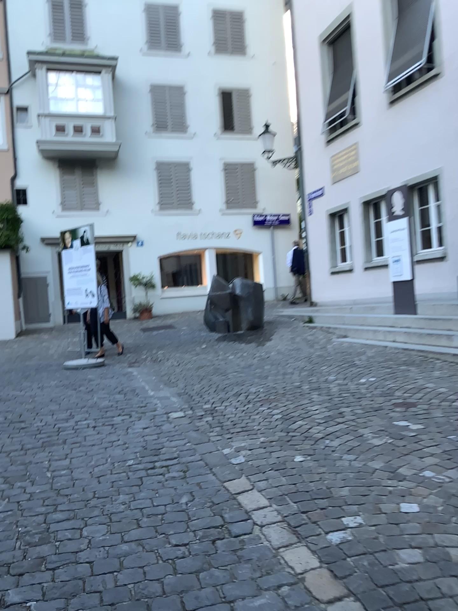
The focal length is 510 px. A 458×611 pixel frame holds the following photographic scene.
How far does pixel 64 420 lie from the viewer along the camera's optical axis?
4.64 metres

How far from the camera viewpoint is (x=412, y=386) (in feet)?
15.8

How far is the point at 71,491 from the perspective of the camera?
3078 mm

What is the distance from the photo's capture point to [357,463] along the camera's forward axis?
321 centimetres

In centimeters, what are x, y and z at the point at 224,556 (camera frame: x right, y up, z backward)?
(-2, -117, -231)

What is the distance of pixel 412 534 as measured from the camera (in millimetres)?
2359

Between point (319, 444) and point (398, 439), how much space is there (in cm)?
54

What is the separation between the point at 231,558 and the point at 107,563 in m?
0.56

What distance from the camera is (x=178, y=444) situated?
384 centimetres

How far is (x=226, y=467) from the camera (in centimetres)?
332

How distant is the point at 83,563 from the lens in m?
2.30

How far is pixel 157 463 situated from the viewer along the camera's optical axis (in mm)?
3479

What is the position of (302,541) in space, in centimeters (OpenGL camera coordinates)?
(35, -114, -238)

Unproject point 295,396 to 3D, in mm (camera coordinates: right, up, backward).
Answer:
(657, -943, -4910)

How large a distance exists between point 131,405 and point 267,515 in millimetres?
2609
